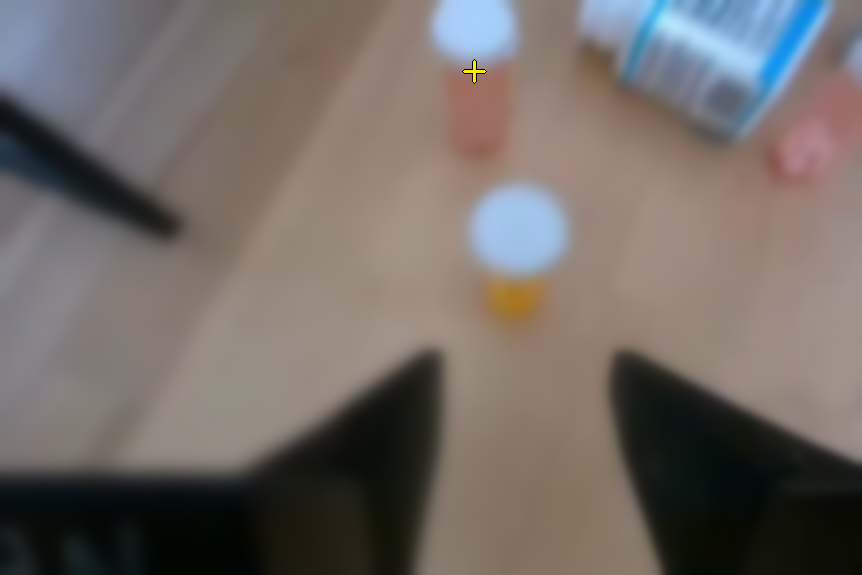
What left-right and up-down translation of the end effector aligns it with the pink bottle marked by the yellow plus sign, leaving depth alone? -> 0.4 inches left; 2.6 inches up.
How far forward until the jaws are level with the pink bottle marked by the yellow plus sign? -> Approximately 3.2 inches.
